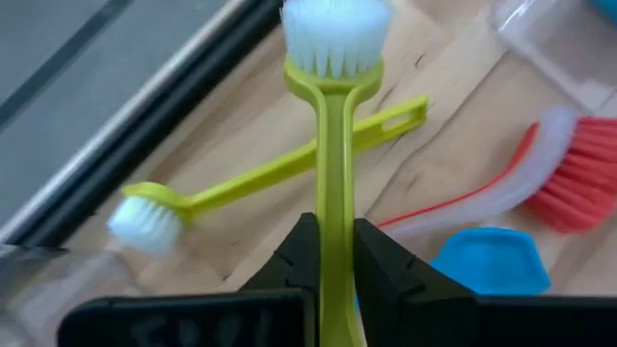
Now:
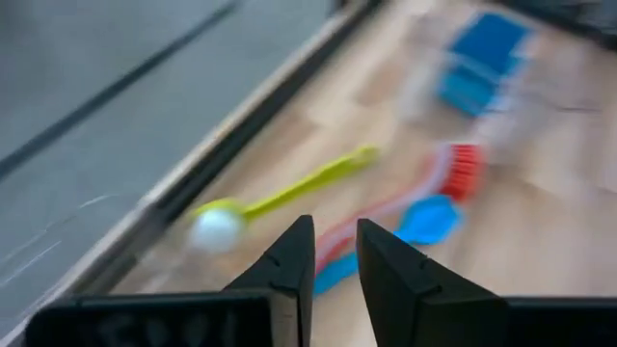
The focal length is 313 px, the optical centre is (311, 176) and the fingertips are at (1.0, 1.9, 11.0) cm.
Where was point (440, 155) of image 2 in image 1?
[548, 134]
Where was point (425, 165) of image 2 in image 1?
[520, 146]
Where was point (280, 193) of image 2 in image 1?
[245, 177]
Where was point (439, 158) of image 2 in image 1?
[544, 139]
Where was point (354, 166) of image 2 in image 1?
[388, 132]
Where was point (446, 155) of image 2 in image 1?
[561, 136]
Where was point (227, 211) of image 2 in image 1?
[159, 202]
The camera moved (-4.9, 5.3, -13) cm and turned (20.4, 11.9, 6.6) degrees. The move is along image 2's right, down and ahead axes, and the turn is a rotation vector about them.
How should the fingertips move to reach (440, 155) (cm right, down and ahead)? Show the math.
In image 1: (548, 134)
Lens distortion: small
Corrected for the turn = (548, 134) rotated by (-20.4, -11.9, -6.6) degrees = (459, 225)
Parallax in y = 225 - 155 = 70 px
Pixels from centre = 225 - 176 = 49 px
Depth = (focal length × move down - pixels from centre × move ahead) / parallax = (313 × 5.3 - 49 × (-13)) / 70 = (1658.9 - (-637)) / 70 = 2295.9 / 70 = 32.8 cm
Right of the camera = (x - centre x) × depth / focal length = (440 - 311) × 32.8 / 313 = 13.5 cm
Down from the camera = (y - centre y) × depth / focal length = (155 - 176) × 32.8 / 313 = -2.2 cm
From the fingertips = (right, down, depth) - fingertips = (13.5, -2.2, 32.8) - (1.0, 1.9, 11.0) = (12.5, -4.1, 21.8) cm
Between the fingers? no
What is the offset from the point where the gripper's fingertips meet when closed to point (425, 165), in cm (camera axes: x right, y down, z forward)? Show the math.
In image 1: (520, 146)
Lens distortion: small
Corrected for the turn = (520, 146) rotated by (-20.4, -11.9, -6.6) degrees = (441, 238)
Parallax in y = 238 - 165 = 73 px
Pixels from centre = 238 - 176 = 62 px
Depth = (focal length × move down - pixels from centre × move ahead) / parallax = (313 × 5.3 - 62 × (-13)) / 73 = (1658.9 - (-806)) / 73 = 2464.9 / 73 = 33.8 cm
Right of the camera = (x - centre x) × depth / focal length = (425 - 311) × 33.8 / 313 = 12.3 cm
Down from the camera = (y - centre y) × depth / focal length = (165 - 176) × 33.8 / 313 = -1.2 cm
From the fingertips = (right, down, depth) - fingertips = (12.3, -1.2, 33.8) - (1.0, 1.9, 11.0) = (11.3, -3.1, 22.8) cm
Between the fingers? no
